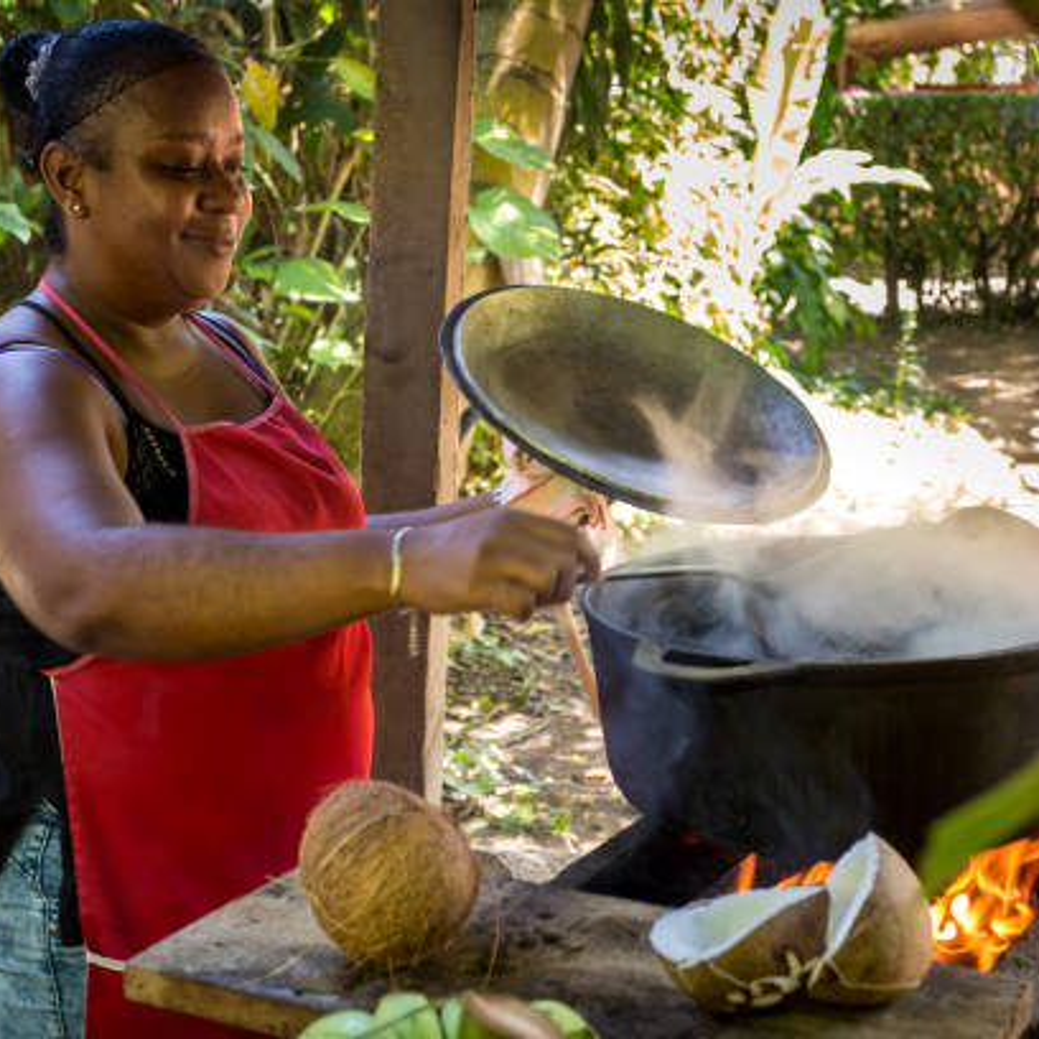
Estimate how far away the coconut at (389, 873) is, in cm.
139.8
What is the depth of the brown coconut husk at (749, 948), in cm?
133.9
